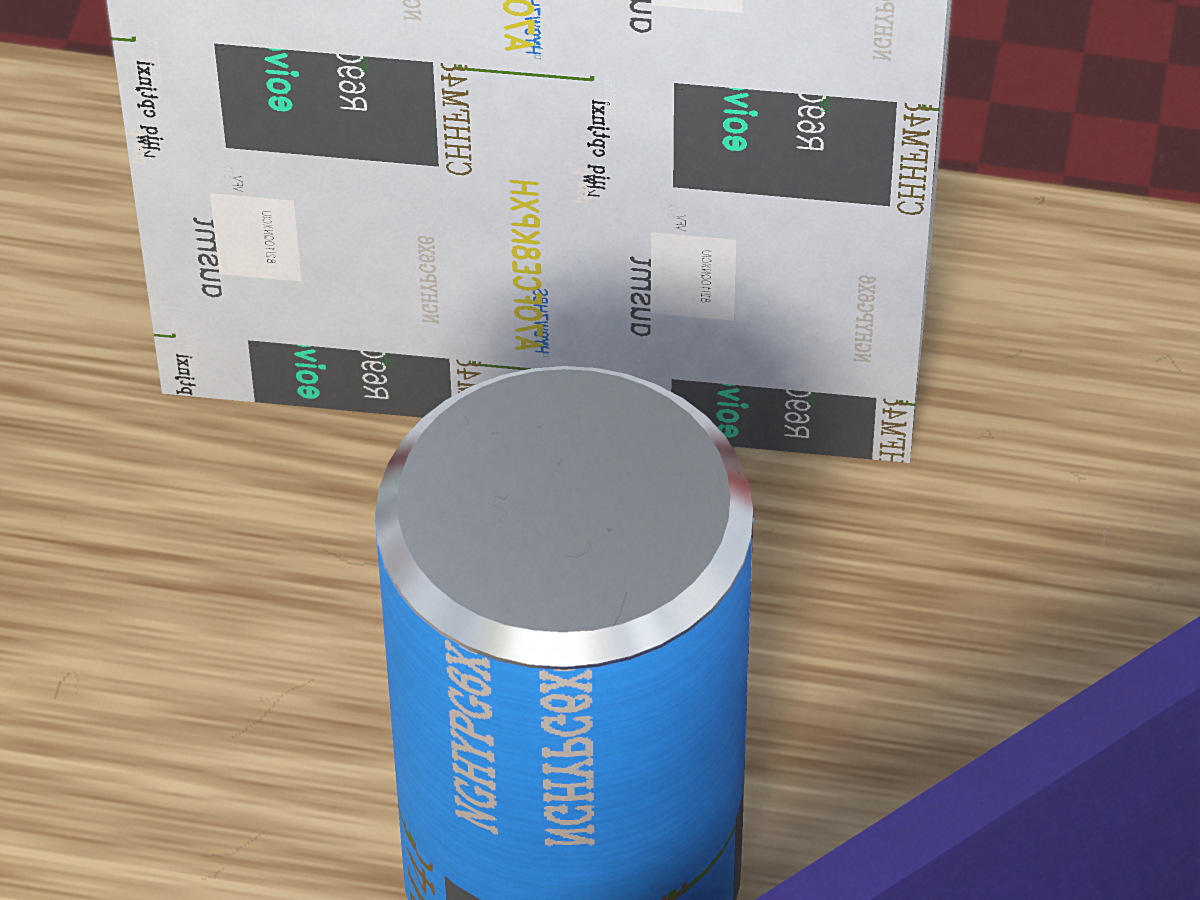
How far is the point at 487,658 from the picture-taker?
0.72 meters

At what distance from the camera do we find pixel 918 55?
2.616 feet

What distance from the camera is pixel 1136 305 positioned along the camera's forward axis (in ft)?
3.02

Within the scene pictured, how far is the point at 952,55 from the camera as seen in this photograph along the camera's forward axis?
2011 millimetres

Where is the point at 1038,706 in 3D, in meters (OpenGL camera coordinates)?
(0.089, -0.052, -0.856)

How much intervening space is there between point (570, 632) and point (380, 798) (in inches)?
5.46

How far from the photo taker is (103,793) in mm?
845

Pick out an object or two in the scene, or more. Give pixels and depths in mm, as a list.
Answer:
- can [567,642]: 716 mm

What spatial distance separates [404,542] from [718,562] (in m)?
0.05

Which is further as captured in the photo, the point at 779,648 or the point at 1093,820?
the point at 779,648

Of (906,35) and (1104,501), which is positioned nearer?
(906,35)

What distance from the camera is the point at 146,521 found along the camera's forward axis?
2.910 feet

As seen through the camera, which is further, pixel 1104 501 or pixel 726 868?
pixel 1104 501

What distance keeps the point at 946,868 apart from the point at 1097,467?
0.699 ft

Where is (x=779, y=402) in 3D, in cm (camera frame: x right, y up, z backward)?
(3.8, 1.0, -88.4)

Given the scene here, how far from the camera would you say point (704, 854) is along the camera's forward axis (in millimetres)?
783

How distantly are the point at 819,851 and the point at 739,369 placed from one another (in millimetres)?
106

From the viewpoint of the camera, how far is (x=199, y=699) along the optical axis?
859 mm
